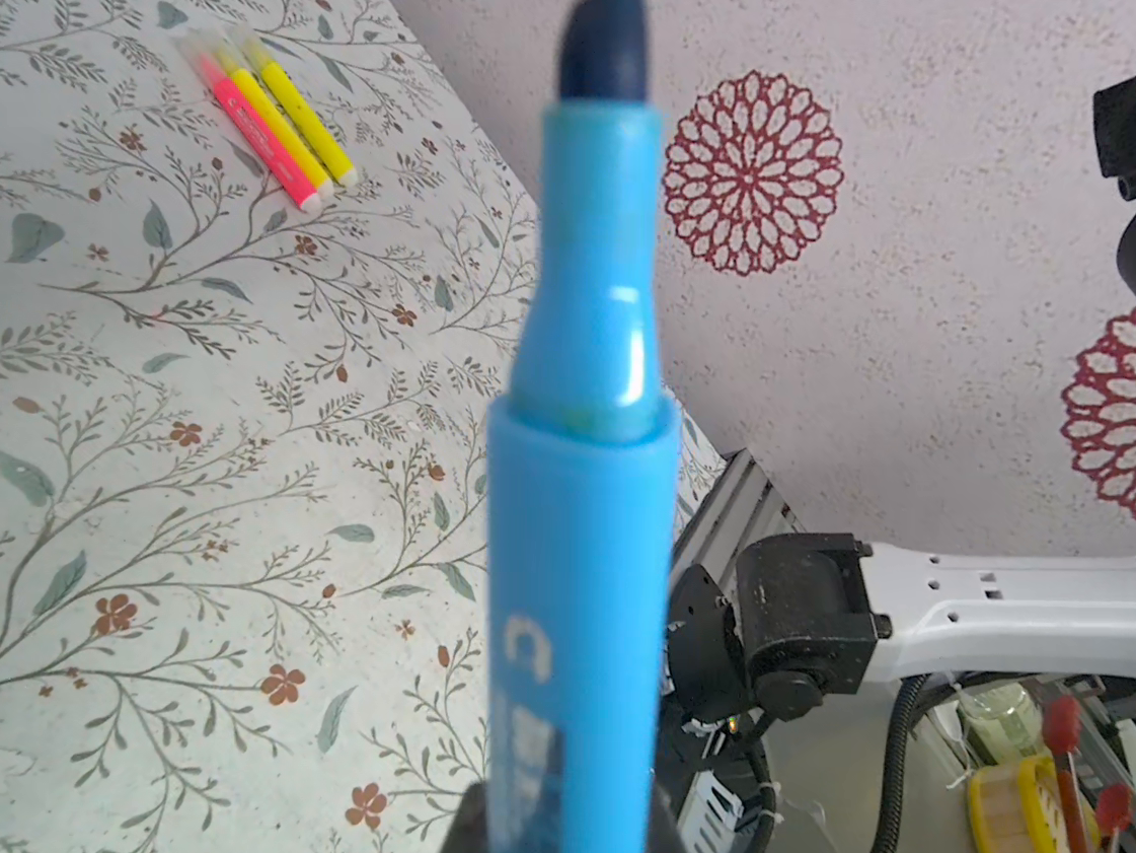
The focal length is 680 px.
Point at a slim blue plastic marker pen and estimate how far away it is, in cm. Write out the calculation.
Position in the image: (580, 419)
Endpoints: (488, 507), (673, 507)
Apparent span = 673 - 488 = 185 px
True span: about 1.4 cm
Depth = focal length * true span / apparent span = 680 * 1.4 / 185 = 5.1 cm
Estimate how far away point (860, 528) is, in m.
0.708
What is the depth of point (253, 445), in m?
0.356
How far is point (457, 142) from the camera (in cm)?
64.7
